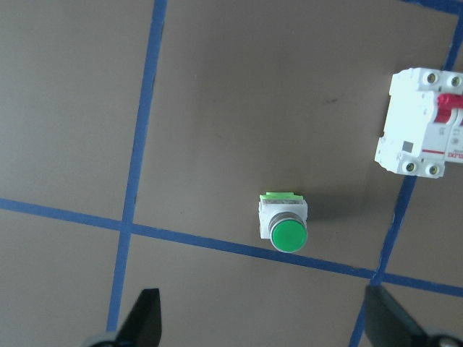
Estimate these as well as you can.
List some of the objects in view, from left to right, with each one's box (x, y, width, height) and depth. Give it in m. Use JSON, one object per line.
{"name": "green push button", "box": [271, 220, 36, 32], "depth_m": 0.243}
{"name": "white circuit breaker", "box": [375, 68, 88, 110], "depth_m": 0.231}

